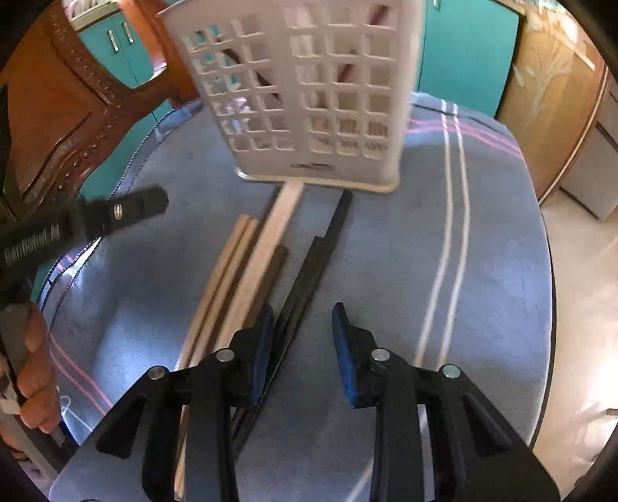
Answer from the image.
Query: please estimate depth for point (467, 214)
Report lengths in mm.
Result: 140 mm, roughly.
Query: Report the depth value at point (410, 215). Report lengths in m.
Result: Somewhere near 0.153 m.
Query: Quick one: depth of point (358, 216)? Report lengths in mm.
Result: The depth is 159 mm.
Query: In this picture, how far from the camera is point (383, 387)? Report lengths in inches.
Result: I'd say 2.5 in.
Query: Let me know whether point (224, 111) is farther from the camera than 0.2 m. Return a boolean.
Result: False
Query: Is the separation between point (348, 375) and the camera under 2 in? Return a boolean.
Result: False
